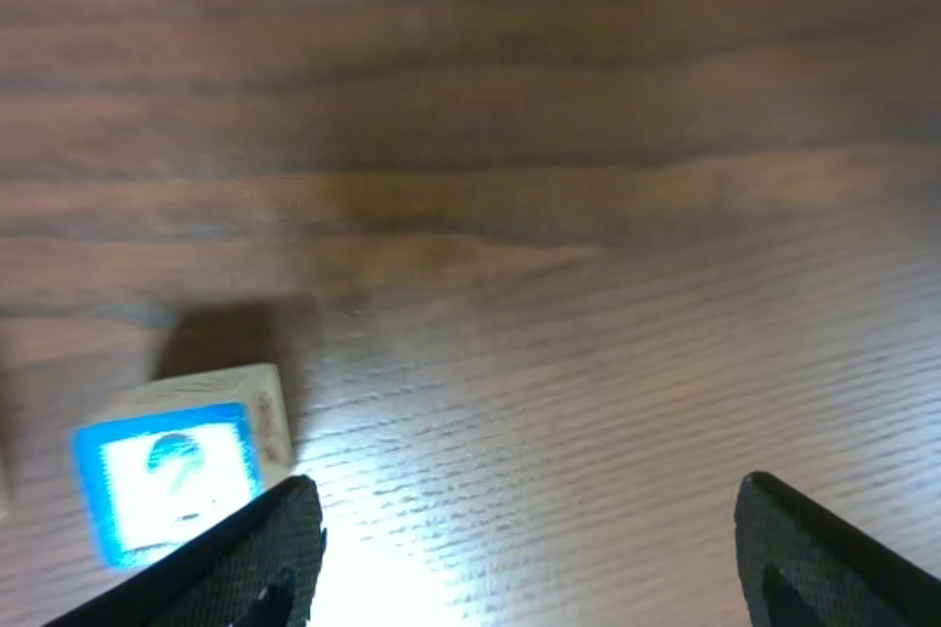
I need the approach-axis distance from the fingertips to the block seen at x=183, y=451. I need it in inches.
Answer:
0.5
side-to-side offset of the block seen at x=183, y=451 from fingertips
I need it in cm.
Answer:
left: 6.4
